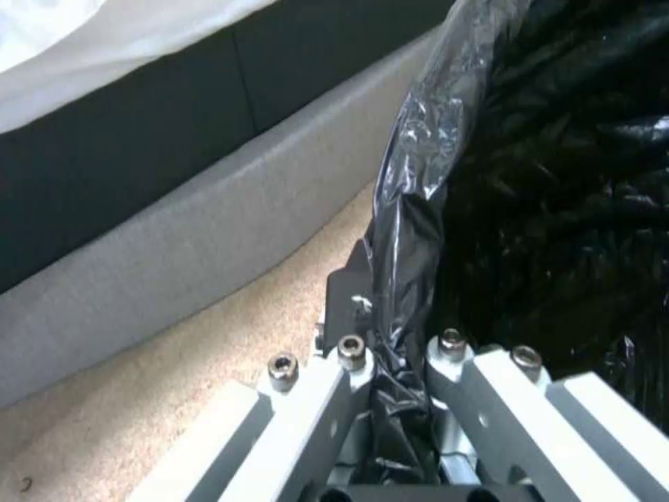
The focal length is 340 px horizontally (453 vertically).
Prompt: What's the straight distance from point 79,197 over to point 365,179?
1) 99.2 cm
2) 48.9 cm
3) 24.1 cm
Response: 2)

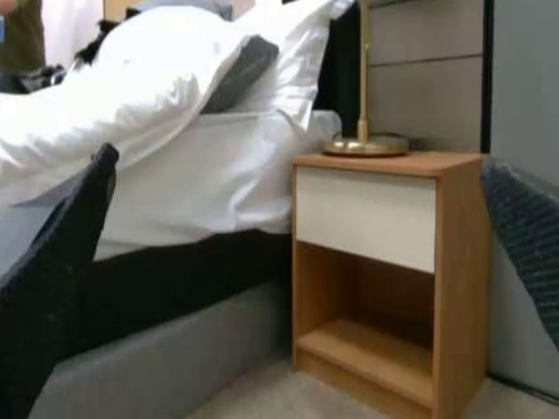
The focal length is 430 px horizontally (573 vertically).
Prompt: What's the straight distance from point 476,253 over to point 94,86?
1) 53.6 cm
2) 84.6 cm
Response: 2)

